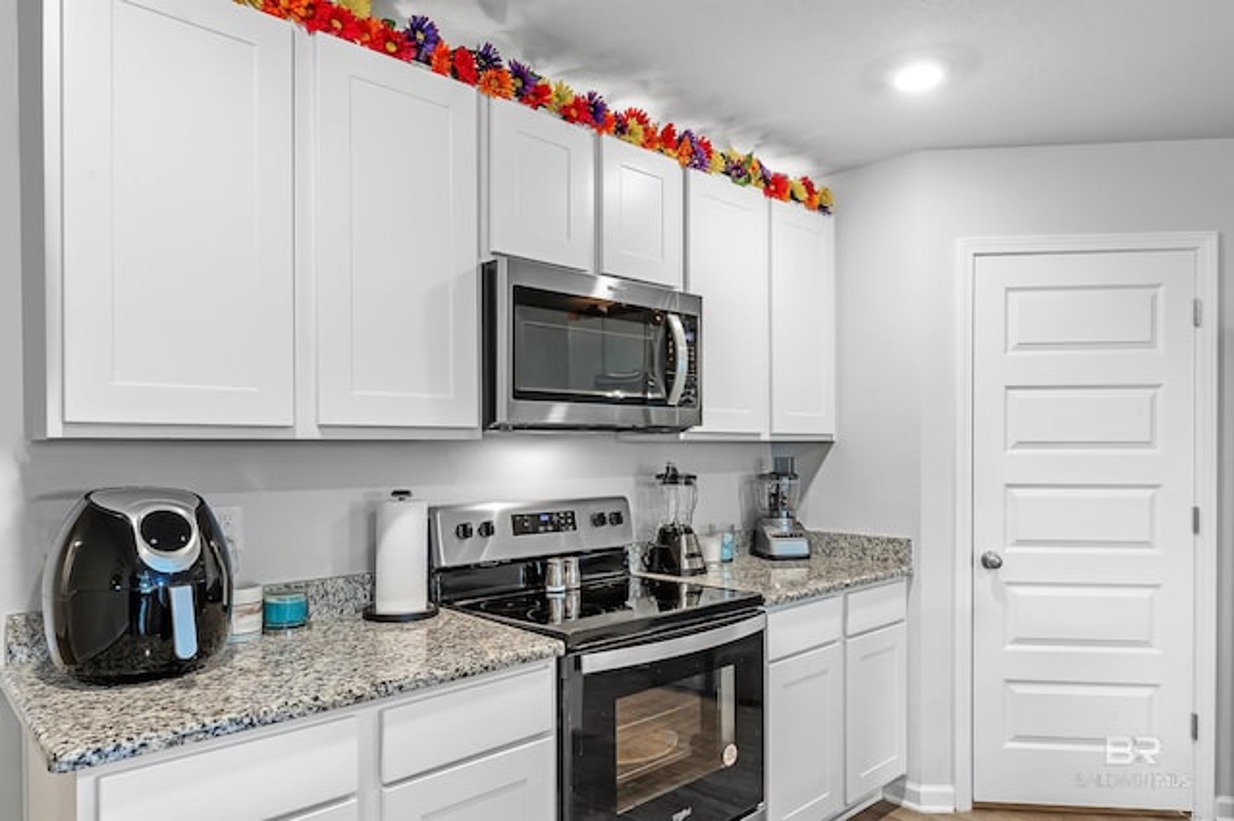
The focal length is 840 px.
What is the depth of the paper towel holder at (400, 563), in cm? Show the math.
Endpoints: (401, 489), (401, 621)
Physical span ~ 33.1 cm
Span in pixels = 621 - 489 = 132 px
Distance = focal length * physical span / span in pixels = 840 * 33.1 / 132 = 210.6 cm
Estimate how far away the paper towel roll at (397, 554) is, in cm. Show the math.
Endpoints: (401, 492), (400, 616)
Physical span ~ 30.9 cm
Span in pixels = sqrt((401 - 400)**2 + (616 - 492)**2) = 124 px
Distance = focal length * physical span / span in pixels = 840 * 30.9 / 124 = 209.3 cm
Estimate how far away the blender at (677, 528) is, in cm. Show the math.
Endpoints: (671, 464), (671, 576)
Physical span ~ 38.7 cm
Span in pixels = 576 - 464 = 112 px
Distance = focal length * physical span / span in pixels = 840 * 38.7 / 112 = 290.3 cm
